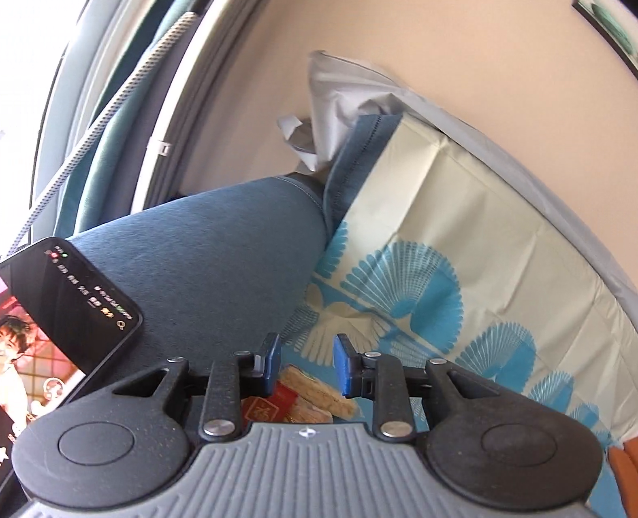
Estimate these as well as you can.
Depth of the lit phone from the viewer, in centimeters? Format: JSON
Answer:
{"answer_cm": 9.5}
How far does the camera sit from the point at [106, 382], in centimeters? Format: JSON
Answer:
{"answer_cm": 10.3}
